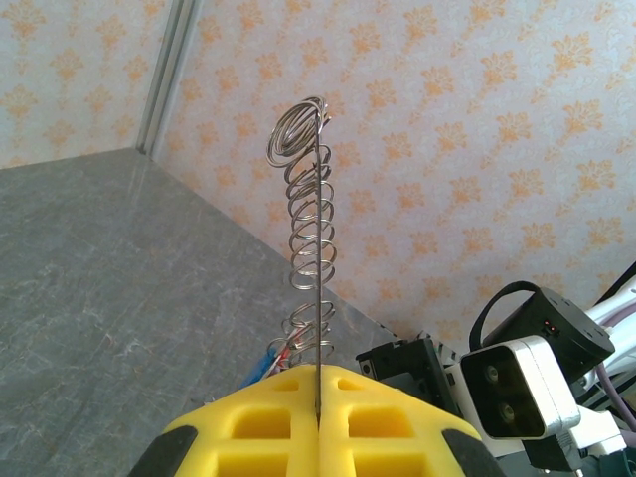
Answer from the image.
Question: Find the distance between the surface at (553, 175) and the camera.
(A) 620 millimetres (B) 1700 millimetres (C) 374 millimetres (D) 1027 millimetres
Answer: A

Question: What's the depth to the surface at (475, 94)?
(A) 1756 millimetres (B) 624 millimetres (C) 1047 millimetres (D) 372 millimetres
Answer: B

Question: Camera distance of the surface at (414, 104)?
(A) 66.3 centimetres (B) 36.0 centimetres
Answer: A

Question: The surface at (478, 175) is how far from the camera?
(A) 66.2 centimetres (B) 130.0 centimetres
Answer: A

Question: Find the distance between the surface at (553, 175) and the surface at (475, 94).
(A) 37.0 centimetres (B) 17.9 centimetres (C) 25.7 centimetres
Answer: B

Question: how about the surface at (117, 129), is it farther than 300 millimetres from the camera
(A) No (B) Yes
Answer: B

